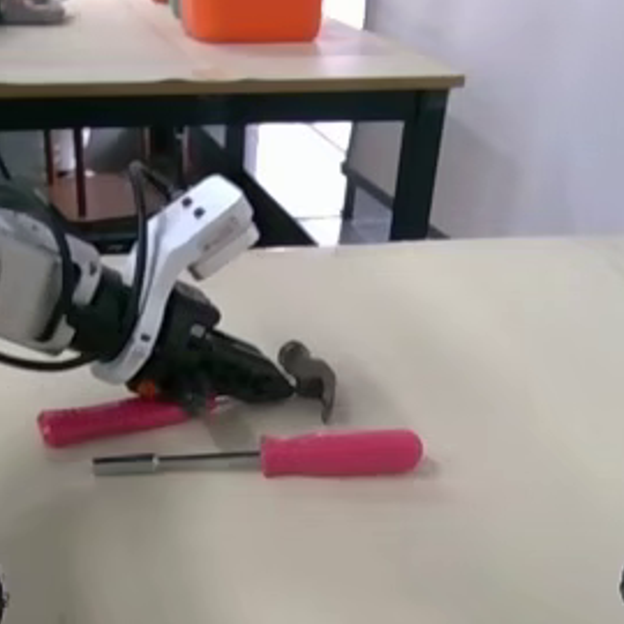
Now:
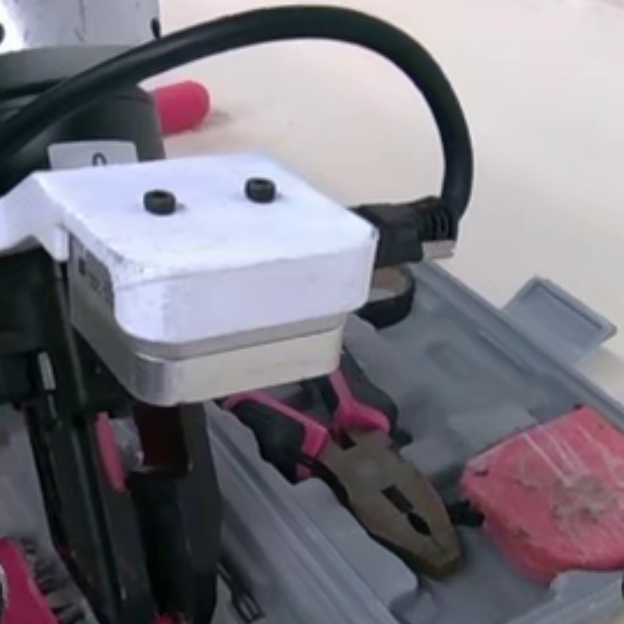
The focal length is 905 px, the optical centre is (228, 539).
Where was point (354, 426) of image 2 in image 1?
out of view
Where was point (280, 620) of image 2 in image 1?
out of view
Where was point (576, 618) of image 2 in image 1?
out of view
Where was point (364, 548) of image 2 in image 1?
out of view
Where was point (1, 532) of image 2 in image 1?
out of view
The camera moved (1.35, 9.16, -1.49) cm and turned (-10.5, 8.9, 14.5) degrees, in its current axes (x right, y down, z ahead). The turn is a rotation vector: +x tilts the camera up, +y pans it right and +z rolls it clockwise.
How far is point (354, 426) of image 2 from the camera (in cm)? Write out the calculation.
Same point in image 1: out of view, so can't triangulate
Depth ≈ 29.9 cm
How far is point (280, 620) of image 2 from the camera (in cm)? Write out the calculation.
Same point in image 1: out of view, so can't triangulate
Depth ≈ 25.4 cm
